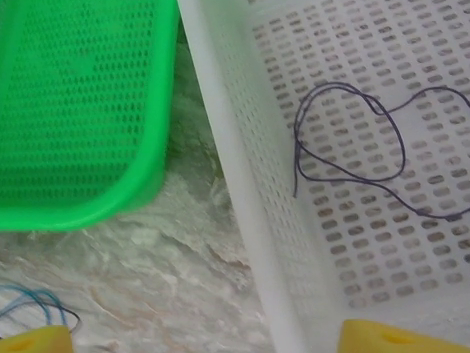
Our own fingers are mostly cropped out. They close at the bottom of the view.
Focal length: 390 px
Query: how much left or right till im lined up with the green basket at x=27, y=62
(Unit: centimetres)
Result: 18.5 cm left
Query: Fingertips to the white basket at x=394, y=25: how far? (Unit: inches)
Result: roughly 12.8 in
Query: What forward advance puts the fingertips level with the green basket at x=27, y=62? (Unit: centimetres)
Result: roughly 36.4 cm
